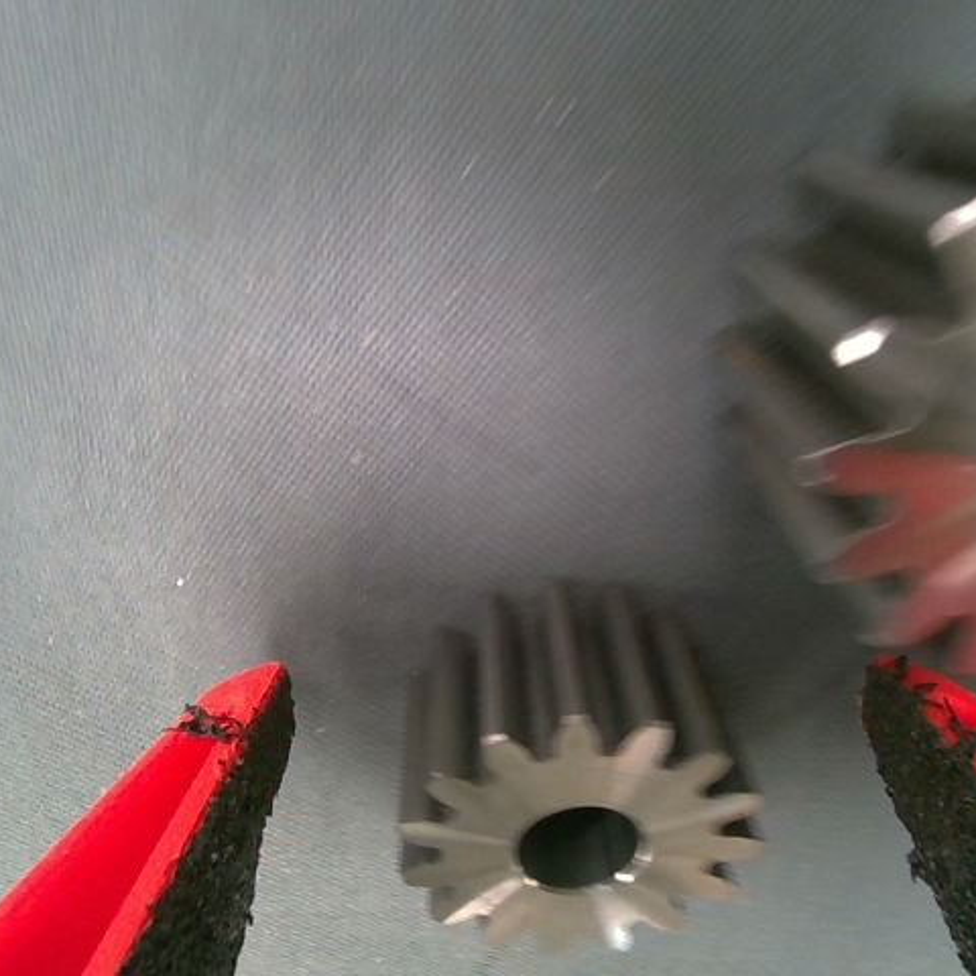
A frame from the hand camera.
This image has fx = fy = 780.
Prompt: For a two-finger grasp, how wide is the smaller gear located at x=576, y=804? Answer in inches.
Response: I'd estimate 1.6 inches.

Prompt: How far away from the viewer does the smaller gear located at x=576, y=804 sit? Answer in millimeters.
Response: About 85 millimeters.

